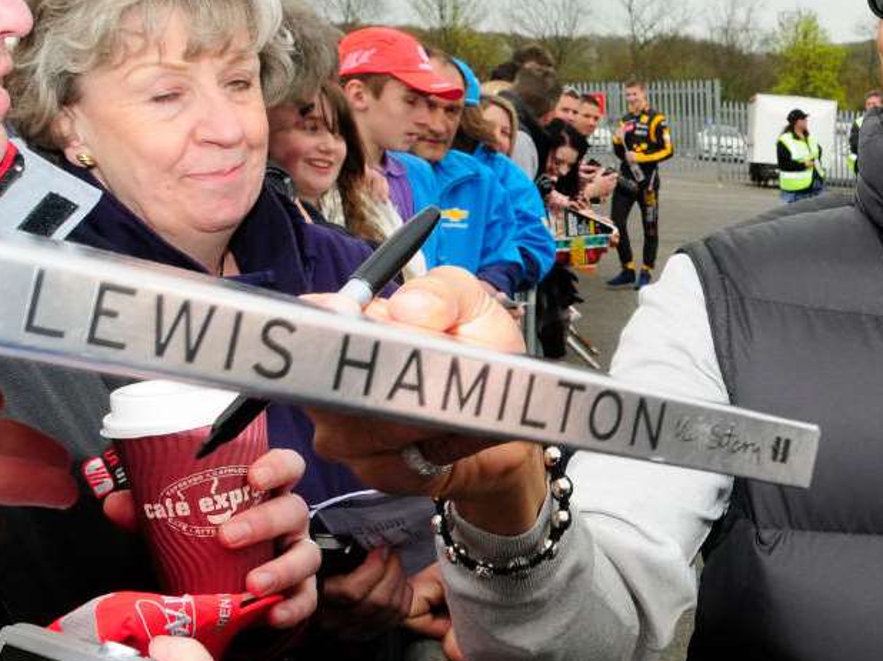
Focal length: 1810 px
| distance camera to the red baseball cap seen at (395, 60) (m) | 3.049 |
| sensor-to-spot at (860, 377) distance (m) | 1.190 |
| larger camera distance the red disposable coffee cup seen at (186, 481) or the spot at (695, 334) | spot at (695, 334) |
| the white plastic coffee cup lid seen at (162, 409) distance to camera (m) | 0.947 |
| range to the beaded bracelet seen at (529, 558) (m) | 0.966 |
